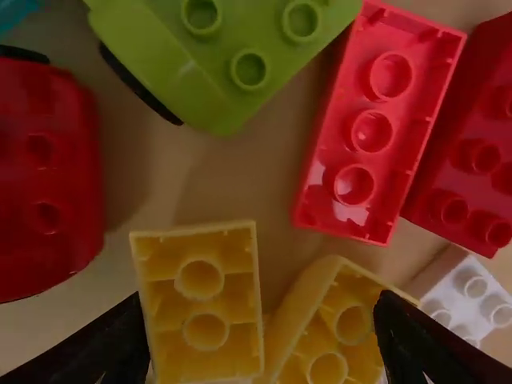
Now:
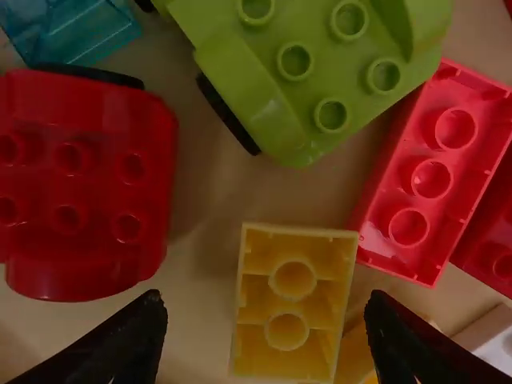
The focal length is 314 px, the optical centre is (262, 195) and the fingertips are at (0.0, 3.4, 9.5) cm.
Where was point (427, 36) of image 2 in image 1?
out of view
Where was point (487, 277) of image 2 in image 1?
[436, 226]
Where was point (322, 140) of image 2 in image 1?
[244, 100]
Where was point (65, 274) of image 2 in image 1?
out of view
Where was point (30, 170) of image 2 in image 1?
out of view
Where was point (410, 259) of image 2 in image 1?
[361, 219]
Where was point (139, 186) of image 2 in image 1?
[53, 170]
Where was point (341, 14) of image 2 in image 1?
out of view
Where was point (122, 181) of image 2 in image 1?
[32, 166]
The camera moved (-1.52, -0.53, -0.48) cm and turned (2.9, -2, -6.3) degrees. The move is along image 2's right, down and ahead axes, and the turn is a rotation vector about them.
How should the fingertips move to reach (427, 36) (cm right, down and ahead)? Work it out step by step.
Match in image 1: out of view, so can't triangulate
Depth ≈ 7.5 cm
Right of the camera = (x − centre x) × depth ÷ focal length = (427 − 262) × 7.5 ÷ 314 = 3.9 cm
Down from the camera = (y − centre y) × depth ÷ focal length = (36 − 195) × 7.5 ÷ 314 = -3.8 cm
Offset = (right, down, depth) − fingertips = (3.9, -3.8, 7.5) − (0.0, 3.4, 9.5) = (3.9, -7.2, -2.0) cm
Between the fingers? no
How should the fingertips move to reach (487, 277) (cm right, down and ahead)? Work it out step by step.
Match in image 1: (436, 226)
Lens distortion: small
Without the rotation = (436, 226) rotated by (-2.9, 2, 6.3) degrees = (447, 263)
Shift in x = 447 − 487 = -40 px
Pixels from centre = 447 − 262 = 185 px
Depth = (focal length × move right − pixels from centre × move ahead) ÷ shift = (314 × (-1.52) − 185 × (-0.48)) ÷ (-40) = (-477.28 − (-88.8)) ÷ (-40) = -388.48 ÷ (-40) = 9.7 cm
Right of the camera = (x − centre x) × depth ÷ focal length = (487 − 262) × 9.7 ÷ 314 = 7.0 cm
Down from the camera = (y − centre y) × depth ÷ focal length = (277 − 195) × 9.7 ÷ 314 = 2.5 cm
Offset = (right, down, depth) − fingertips = (7.0, 2.5, 9.7) − (0.0, 3.4, 9.5) = (7.0, -0.9, 0.2) cm
Between the fingers? no
